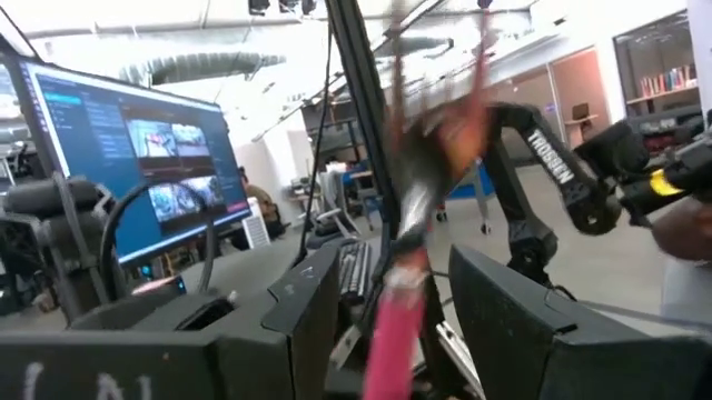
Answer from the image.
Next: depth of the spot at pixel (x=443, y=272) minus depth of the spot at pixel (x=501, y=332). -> 2.95 m
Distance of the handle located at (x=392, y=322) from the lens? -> 0.12 m
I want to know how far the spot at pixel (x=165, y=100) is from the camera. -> 0.95 m
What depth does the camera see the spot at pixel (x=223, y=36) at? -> 3.66 m
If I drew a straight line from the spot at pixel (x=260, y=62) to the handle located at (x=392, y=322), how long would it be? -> 4.35 m
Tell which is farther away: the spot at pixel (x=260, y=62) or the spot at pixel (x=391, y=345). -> the spot at pixel (x=260, y=62)
